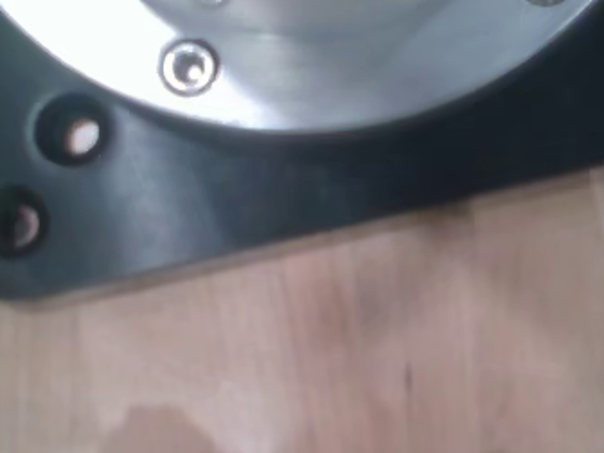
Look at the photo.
what is distance of point (432, 419) to the camera
Answer in centimeters. Roughly 16.6 centimetres
Point (306, 54) — depth, in centimeters? Roughly 15.9 centimetres
I'd like the distance from the camera to point (76, 216). Answer in centimeters. Roughly 17.3 centimetres
Point (178, 67) is how far from the camera, in centimeters? Roughly 16.3 centimetres
